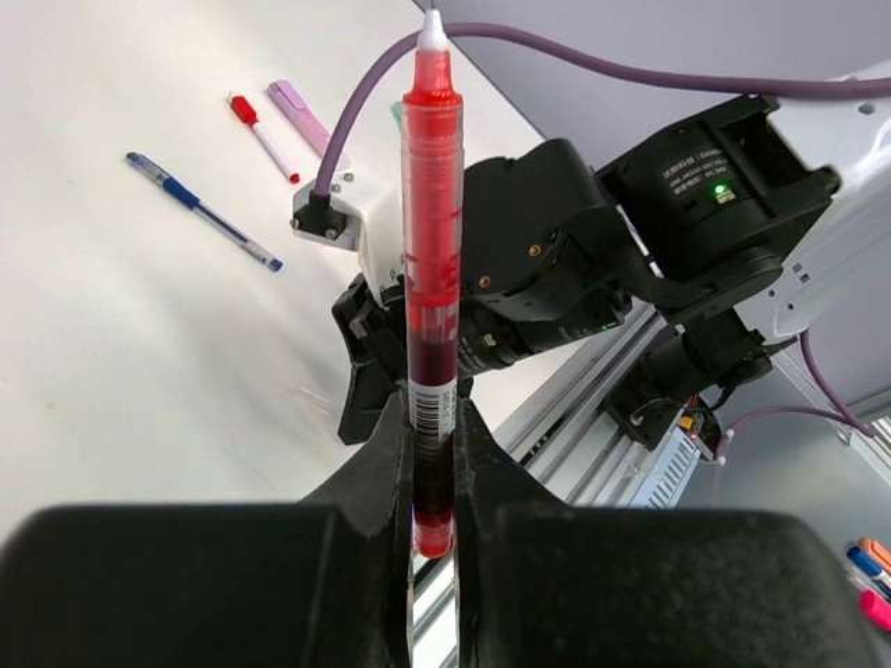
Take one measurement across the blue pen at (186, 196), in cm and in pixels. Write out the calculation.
Actual size ≈ 14.9 cm
Edges: (129, 153), (280, 267)
Apparent size = √((280 - 129)² + (267 - 153)²) = 189 px
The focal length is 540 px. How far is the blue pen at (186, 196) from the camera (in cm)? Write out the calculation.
Distance = focal length × actual size / apparent size = 540 × 14.9 / 189 = 42.6 cm
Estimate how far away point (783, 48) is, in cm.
66.5
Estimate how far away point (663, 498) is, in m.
0.525
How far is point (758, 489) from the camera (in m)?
0.605
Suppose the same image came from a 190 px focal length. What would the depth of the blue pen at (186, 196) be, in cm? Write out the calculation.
Distance = focal length × actual size / apparent size = 190 × 14.9 / 189 = 15.0 cm
